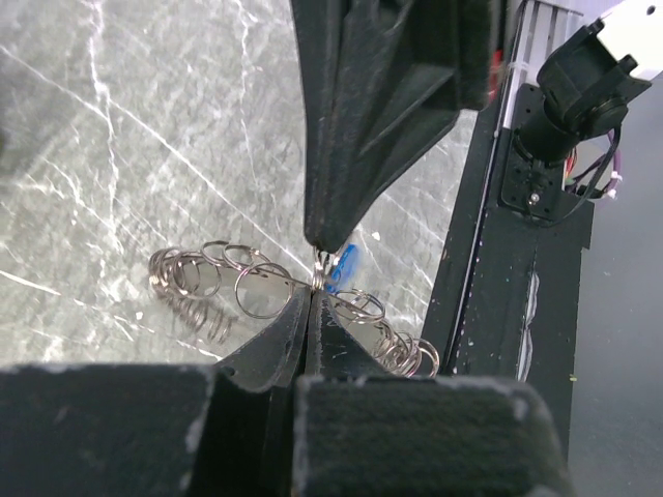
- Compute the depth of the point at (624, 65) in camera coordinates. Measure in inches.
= 13.7
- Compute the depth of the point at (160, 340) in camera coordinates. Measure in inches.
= 14.4
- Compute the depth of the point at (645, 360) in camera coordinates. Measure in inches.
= 16.0
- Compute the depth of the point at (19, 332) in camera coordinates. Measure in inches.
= 13.9
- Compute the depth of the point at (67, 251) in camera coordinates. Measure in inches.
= 15.3
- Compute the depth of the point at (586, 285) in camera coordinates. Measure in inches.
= 17.1
